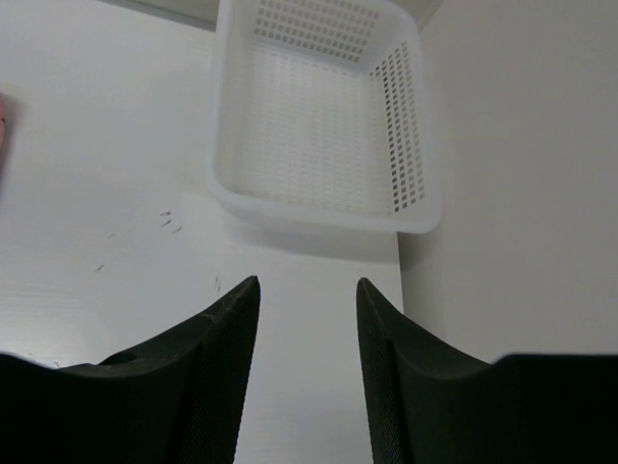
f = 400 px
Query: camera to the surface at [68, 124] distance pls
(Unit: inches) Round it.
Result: Depth: 18 inches.
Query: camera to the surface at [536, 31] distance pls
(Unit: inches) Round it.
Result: Depth: 15 inches.
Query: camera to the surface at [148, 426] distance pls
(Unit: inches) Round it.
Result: Depth: 2 inches.
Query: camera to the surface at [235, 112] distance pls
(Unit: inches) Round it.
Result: Depth: 20 inches.
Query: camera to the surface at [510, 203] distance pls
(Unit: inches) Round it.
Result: Depth: 16 inches.
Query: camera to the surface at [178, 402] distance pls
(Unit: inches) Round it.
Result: Depth: 3 inches.
